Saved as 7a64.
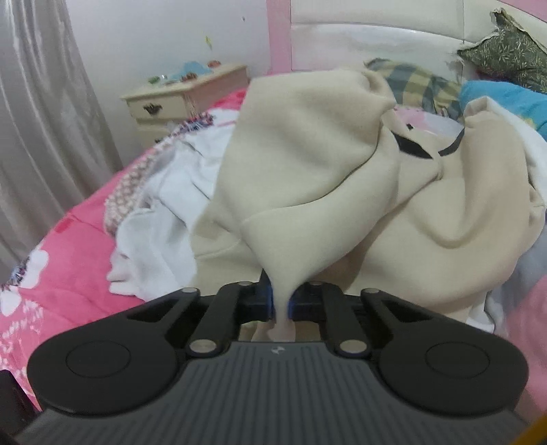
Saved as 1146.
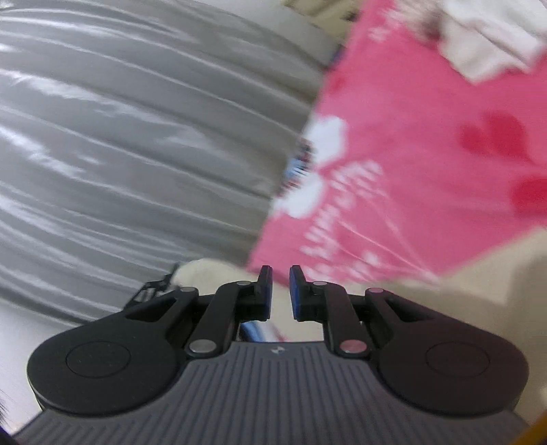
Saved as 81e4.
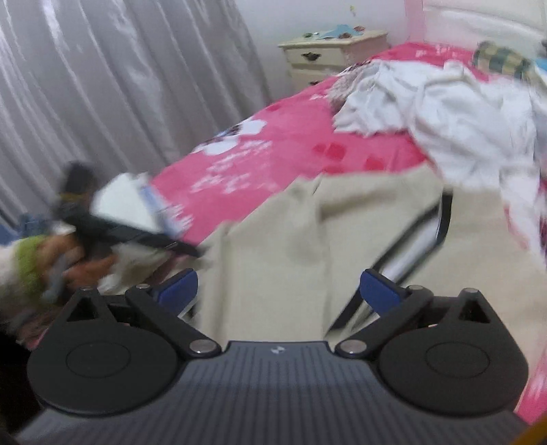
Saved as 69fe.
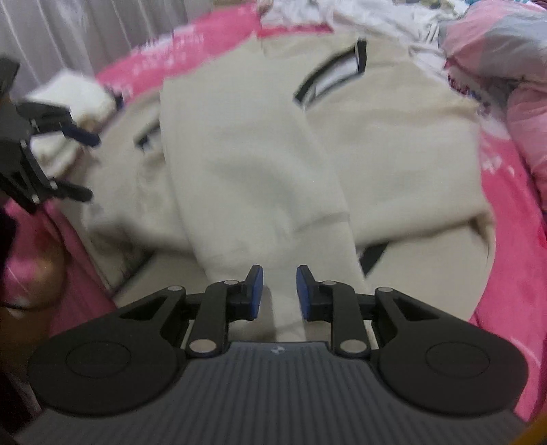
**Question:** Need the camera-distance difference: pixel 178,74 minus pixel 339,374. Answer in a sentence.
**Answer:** The range offset of pixel 178,74 beyond pixel 339,374 is 38cm.

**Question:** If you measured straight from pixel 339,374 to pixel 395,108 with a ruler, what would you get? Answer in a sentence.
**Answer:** The 3D distance between pixel 339,374 and pixel 395,108 comes to 33cm.

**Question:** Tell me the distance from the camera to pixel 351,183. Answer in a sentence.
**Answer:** The range from the camera to pixel 351,183 is 23cm.

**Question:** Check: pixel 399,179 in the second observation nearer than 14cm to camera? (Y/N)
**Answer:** N

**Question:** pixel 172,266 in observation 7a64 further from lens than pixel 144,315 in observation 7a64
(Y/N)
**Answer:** Y

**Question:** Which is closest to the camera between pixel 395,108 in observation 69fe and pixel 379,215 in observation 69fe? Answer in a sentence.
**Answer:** Of pixel 395,108 in observation 69fe and pixel 379,215 in observation 69fe, the one in front from the camera's view is pixel 379,215 in observation 69fe.

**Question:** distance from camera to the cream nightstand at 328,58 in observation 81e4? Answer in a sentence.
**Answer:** The cream nightstand at 328,58 in observation 81e4 sits 107cm from the camera.

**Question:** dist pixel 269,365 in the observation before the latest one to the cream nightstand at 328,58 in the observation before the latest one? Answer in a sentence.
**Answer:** Measured in 3D, the distance from pixel 269,365 in the observation before the latest one to the cream nightstand at 328,58 in the observation before the latest one is 133cm.

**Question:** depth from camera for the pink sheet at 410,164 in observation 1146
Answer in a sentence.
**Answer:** The pink sheet at 410,164 in observation 1146 lies at roughly 25cm from the camera.

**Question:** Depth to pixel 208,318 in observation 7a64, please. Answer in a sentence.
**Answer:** The distance from the camera to pixel 208,318 in observation 7a64 is 7cm.

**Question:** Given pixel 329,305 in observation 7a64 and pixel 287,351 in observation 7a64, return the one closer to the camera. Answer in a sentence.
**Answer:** Of pixel 329,305 in observation 7a64 and pixel 287,351 in observation 7a64, the lower depth value goes to pixel 287,351 in observation 7a64.

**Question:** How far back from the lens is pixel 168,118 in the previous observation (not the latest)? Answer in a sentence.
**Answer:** Pixel 168,118 in the previous observation (not the latest) lies at roughly 121cm from the camera.

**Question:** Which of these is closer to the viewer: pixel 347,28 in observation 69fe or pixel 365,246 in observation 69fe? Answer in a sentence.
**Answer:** Looking at pixel 347,28 in observation 69fe and pixel 365,246 in observation 69fe, the camera sits closer to pixel 365,246 in observation 69fe.

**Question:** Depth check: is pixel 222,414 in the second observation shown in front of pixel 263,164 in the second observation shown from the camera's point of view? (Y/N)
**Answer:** Y

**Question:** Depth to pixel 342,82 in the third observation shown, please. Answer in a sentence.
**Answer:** The depth at pixel 342,82 in the third observation shown is 57cm.

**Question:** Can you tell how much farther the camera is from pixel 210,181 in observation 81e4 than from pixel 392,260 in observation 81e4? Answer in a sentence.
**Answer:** Along the optical axis, pixel 210,181 in observation 81e4 is offset behind pixel 392,260 in observation 81e4 by 27cm.

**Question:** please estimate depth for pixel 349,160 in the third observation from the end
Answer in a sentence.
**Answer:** The distance between the lens and pixel 349,160 in the third observation from the end is 34cm.

